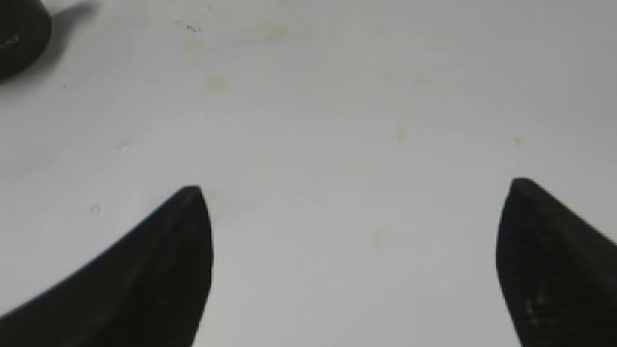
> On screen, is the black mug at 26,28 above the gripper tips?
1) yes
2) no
1
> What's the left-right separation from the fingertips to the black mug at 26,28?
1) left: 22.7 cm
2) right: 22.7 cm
1
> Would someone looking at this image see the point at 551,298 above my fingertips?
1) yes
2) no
2
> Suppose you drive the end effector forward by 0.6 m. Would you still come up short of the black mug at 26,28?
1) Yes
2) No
2
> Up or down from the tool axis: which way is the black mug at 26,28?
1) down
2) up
1
